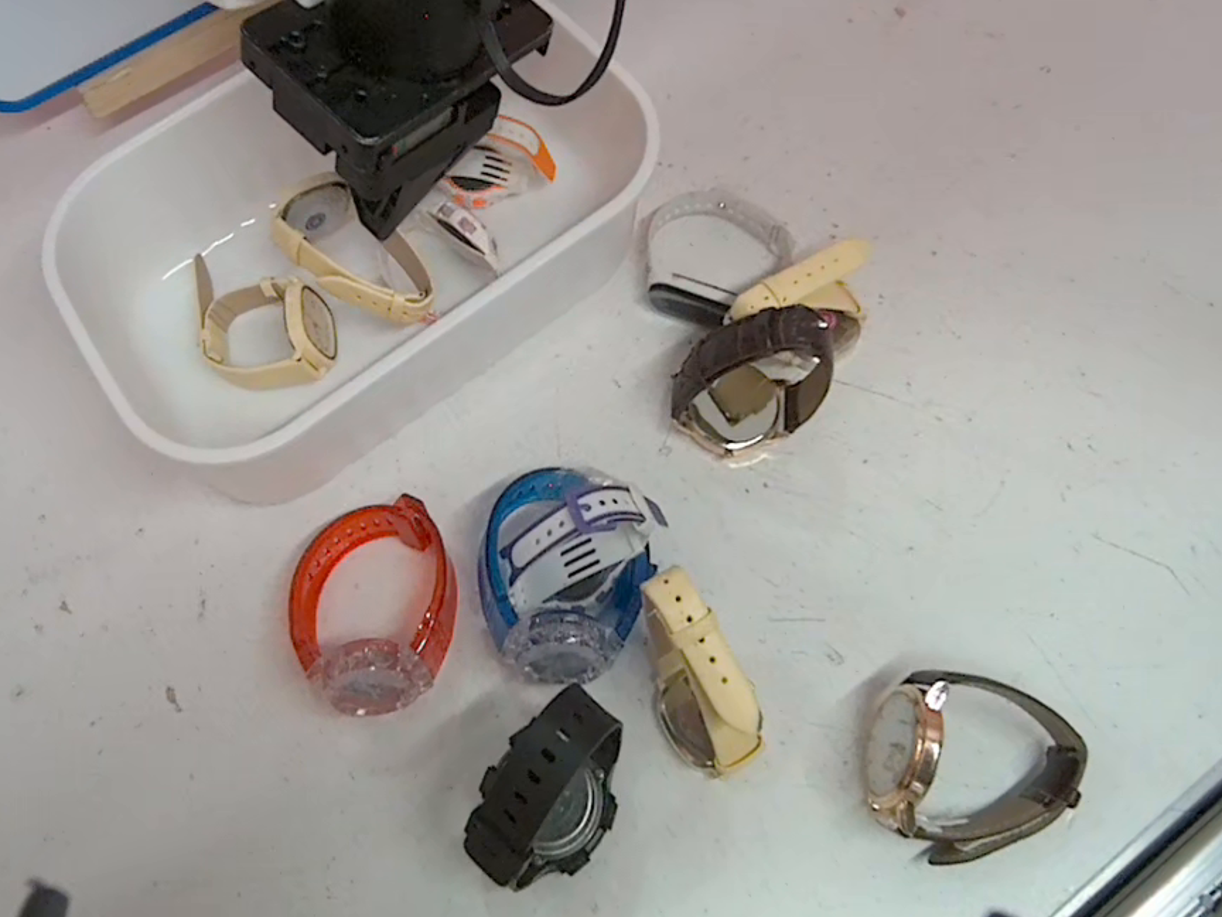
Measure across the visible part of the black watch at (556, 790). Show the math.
True span ≈ 6.1 cm
Opposite edges: (491, 878), (612, 715)
Apparent span = √((612 − 491)² + (878 − 715)²) = 203 px
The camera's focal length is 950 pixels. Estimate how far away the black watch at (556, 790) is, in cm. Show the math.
Distance from the camera = focal length × true span ÷ apparent span = 950 × 6.1 ÷ 203 = 28.5 cm
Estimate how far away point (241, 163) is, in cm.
45.0
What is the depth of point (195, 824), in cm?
34.6
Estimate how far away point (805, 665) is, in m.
0.354
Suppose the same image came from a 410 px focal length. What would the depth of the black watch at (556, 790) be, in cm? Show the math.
Distance from the camera = focal length × true span ÷ apparent span = 410 × 6.1 ÷ 203 = 12.3 cm
